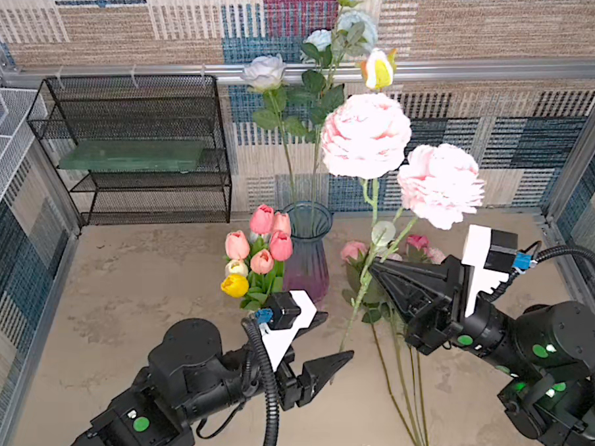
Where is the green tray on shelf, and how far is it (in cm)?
(108, 154), 99.4 cm
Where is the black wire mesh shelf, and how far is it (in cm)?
(125, 147), 107.7 cm
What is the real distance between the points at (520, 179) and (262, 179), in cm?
61.9
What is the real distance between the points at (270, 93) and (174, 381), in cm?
56.8
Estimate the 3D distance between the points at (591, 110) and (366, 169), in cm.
88.5
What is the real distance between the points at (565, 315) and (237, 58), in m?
0.75
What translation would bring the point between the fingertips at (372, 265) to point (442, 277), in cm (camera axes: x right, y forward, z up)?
7.2, -1.4, -1.3
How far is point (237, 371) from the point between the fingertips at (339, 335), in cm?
14.1
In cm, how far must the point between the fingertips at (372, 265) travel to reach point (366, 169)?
14.6
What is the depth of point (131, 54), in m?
0.94
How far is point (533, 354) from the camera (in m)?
0.49
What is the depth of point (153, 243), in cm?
119.1
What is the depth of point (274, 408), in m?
0.39
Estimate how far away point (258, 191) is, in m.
1.22
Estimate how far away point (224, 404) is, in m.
0.55
